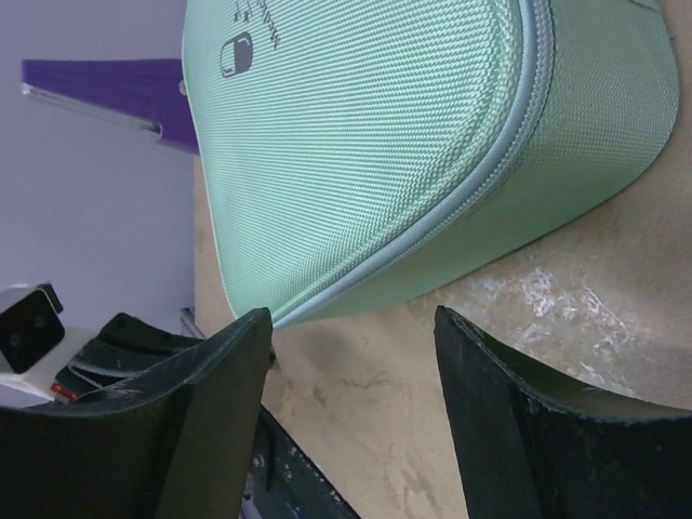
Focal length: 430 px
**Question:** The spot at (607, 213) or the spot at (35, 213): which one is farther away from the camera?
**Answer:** the spot at (35, 213)

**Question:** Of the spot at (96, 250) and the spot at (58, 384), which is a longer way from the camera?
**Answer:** the spot at (96, 250)

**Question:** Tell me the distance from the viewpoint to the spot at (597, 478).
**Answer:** 5.5 centimeters

